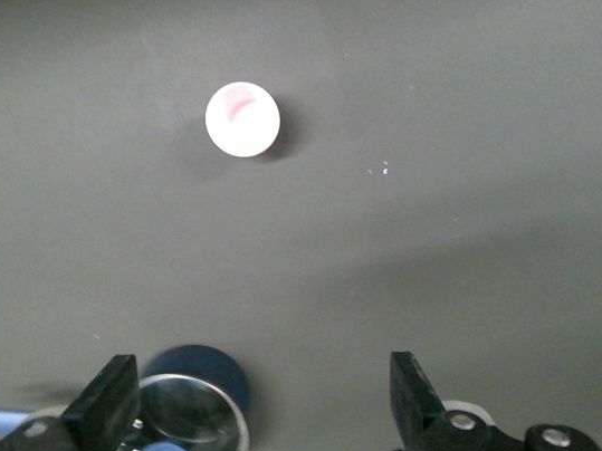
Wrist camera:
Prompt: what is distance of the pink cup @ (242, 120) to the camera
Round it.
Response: 48 centimeters

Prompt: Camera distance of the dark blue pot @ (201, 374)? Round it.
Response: 53 centimeters

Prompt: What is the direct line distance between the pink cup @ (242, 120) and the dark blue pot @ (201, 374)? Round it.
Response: 31 centimeters

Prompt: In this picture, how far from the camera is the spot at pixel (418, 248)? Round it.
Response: 56 centimeters

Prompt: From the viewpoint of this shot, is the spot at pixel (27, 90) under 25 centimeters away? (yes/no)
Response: no

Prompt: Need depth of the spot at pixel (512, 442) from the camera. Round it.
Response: 11 centimeters

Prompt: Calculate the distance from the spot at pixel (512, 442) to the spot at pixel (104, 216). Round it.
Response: 54 centimeters

